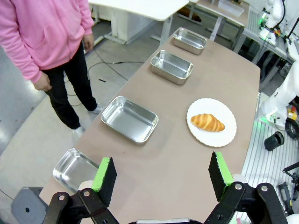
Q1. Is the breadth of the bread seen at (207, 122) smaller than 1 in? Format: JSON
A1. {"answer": false}

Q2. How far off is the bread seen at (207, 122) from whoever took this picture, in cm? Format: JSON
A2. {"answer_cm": 62.3}

